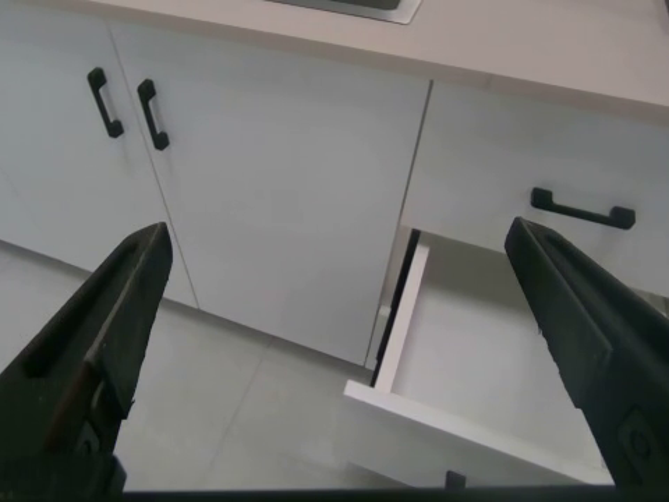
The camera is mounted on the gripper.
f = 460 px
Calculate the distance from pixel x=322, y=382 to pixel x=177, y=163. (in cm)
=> About 57.1 centimetres apart.
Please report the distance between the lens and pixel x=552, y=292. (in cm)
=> About 11.0 centimetres.
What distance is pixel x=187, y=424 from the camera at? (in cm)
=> Pixel x=187, y=424 sits about 92.0 centimetres away.
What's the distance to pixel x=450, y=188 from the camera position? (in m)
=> Roughly 0.548 metres from the viewpoint.
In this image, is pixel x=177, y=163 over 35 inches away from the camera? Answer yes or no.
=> No.
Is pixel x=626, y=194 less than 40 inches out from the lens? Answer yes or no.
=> Yes.
